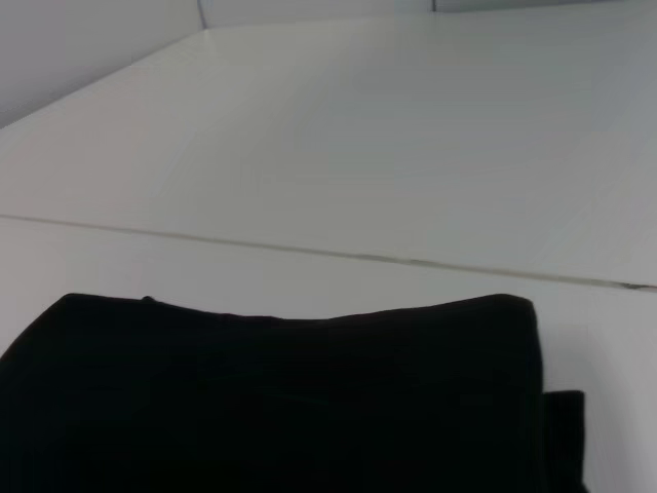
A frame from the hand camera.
Given the point seen at 276,402 and point 413,255, return the one closer to the camera.
The point seen at 276,402

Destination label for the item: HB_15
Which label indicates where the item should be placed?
HB_15

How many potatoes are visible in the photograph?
There are none.

What's the camera depth reading for point 582,369? Report lengths in cm.
26.6 centimetres

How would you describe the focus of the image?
The image is rather soft, with little fine detail visible.

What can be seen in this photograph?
A black object is visible in the foreground in front of a pale tiled surface with thin seams.

